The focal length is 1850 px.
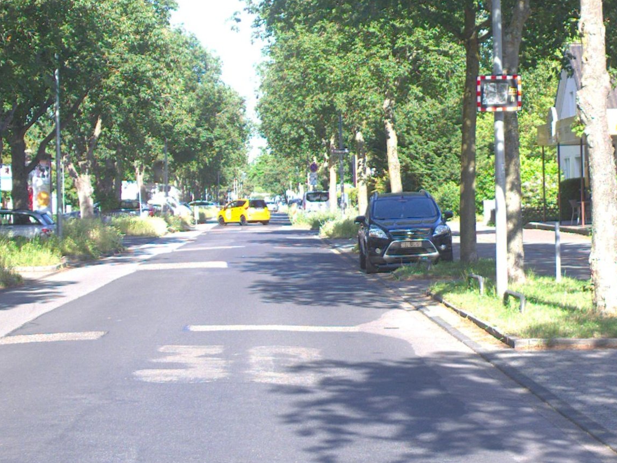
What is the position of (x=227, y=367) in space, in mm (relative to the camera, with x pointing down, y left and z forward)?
(1216, 730, 16682)

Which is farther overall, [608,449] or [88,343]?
[88,343]

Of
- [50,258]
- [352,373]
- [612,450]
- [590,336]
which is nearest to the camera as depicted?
[612,450]

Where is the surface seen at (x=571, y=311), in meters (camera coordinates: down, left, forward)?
(0.94, -3.10, 21.80)

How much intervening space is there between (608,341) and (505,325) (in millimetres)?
2638

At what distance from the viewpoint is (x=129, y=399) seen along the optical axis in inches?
549

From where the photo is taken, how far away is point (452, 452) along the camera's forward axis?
37.4 ft

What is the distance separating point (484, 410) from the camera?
13650 mm

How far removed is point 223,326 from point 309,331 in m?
1.28

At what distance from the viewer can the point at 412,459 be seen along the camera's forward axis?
11.2 metres

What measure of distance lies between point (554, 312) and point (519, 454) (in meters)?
10.1

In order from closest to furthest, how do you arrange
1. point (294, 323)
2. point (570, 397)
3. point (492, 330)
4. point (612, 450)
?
point (612, 450)
point (570, 397)
point (492, 330)
point (294, 323)

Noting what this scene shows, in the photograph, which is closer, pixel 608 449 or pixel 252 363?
pixel 608 449

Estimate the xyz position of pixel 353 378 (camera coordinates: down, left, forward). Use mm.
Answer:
(1269, -391, 16108)

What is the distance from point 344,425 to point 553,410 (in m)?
1.84

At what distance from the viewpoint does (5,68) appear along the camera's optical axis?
44439 millimetres

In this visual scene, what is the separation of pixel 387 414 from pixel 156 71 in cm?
4647

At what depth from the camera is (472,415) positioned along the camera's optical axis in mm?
13279

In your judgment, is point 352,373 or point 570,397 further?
point 352,373

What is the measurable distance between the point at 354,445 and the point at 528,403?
279 cm

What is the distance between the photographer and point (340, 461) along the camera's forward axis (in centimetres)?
1098

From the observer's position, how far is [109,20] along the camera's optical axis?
45367mm

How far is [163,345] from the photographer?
1948 cm
